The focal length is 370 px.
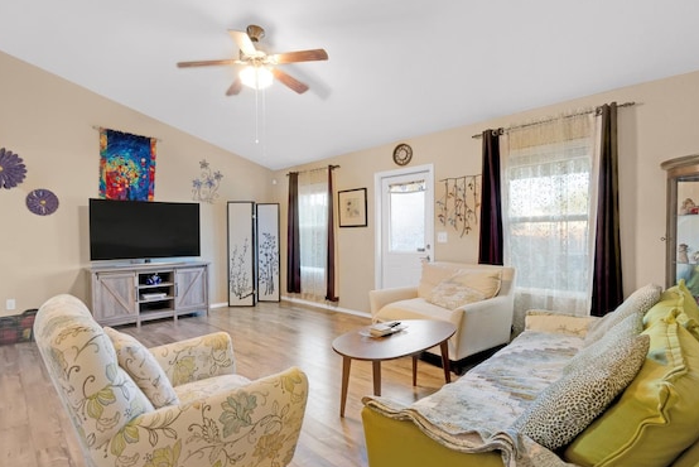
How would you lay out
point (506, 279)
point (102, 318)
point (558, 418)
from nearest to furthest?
point (558, 418), point (506, 279), point (102, 318)

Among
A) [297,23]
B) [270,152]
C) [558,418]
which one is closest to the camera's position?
[558,418]

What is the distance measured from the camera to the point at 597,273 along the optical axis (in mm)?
3212

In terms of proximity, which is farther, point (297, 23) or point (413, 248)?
point (413, 248)

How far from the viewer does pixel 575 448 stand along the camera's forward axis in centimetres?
91

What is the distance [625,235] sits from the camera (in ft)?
10.4

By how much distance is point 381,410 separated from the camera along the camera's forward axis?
110 centimetres

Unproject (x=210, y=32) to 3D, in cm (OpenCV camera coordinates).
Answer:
(-121, -173, 319)

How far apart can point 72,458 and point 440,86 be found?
375 centimetres

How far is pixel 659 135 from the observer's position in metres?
3.02

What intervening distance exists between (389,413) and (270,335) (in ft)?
10.9

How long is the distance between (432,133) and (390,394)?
295 cm

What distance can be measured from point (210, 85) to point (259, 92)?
0.55 meters

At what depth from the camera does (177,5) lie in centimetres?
294

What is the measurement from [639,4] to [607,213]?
4.94 ft

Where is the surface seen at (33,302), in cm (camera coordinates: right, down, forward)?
(-369, 80, 412)

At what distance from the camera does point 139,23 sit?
3.21m

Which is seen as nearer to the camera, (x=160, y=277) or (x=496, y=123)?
(x=496, y=123)

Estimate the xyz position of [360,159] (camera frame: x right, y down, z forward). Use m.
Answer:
(0.13, -1.01, 5.16)

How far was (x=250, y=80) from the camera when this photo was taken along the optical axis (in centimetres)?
311

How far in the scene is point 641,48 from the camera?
8.88ft

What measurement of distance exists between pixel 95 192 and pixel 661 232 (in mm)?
5889
